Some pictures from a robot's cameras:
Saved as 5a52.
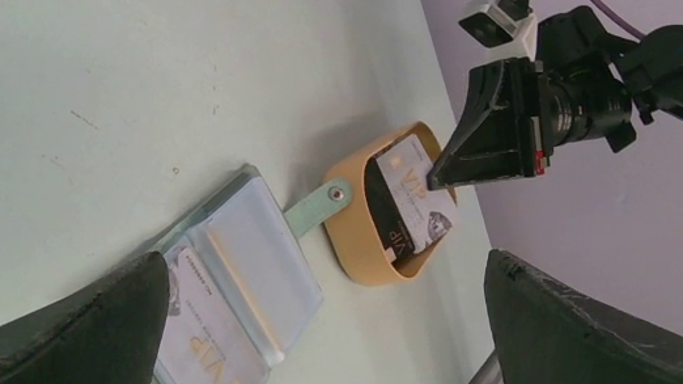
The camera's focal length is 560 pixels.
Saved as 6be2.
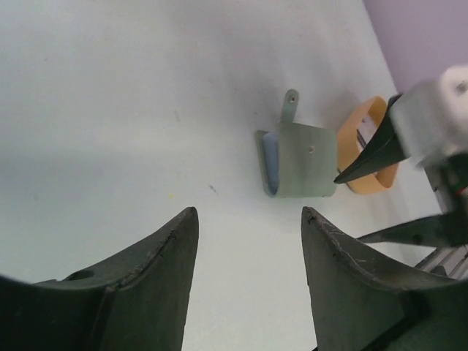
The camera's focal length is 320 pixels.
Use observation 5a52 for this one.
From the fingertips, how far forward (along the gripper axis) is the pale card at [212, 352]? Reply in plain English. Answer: Looking down the gripper's axis, the fingertips are behind the pale card at [212, 352] by 1.5 in.
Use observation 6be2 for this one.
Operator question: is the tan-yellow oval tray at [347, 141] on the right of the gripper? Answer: Yes
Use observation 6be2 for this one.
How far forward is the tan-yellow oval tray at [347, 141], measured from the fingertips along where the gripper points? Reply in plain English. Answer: The axial distance from the jaws to the tan-yellow oval tray at [347, 141] is 8.5 in.
